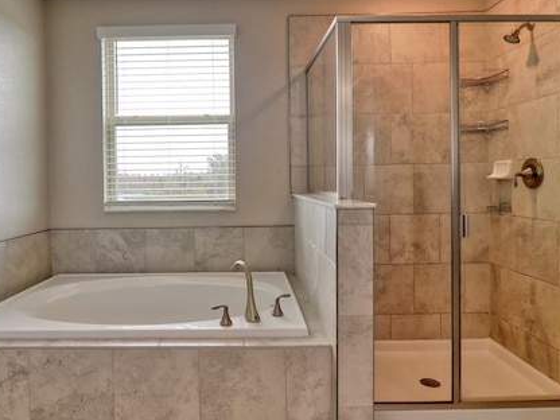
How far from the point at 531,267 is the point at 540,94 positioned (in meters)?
0.92

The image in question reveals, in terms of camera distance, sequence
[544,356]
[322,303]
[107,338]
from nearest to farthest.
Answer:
[107,338]
[322,303]
[544,356]

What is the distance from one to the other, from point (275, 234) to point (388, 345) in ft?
3.26

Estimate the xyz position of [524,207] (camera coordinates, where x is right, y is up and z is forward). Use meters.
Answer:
(1.32, 0.01, 2.38)

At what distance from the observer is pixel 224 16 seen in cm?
260

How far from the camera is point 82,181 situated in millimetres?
2587

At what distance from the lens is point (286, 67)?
2659 mm

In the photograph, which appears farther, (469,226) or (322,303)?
(469,226)

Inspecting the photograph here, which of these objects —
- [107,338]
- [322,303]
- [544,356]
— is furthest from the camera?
[544,356]

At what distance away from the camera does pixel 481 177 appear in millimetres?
2416

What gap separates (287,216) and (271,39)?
1.14 metres

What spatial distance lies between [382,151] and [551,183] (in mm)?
858

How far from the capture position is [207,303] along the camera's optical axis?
2440mm

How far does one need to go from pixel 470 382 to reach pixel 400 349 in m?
0.50

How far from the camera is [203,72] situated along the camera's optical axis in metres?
2.62

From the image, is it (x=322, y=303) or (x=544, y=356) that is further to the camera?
(x=544, y=356)

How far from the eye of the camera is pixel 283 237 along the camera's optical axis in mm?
2699

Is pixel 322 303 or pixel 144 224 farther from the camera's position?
pixel 144 224

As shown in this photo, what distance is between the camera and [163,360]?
1489mm

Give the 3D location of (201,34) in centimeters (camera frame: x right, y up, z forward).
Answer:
(-51, 112, 257)

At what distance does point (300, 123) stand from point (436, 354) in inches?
66.0

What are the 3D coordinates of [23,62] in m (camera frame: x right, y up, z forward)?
(-1.51, 0.87, 2.26)

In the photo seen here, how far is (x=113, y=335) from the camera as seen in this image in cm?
153
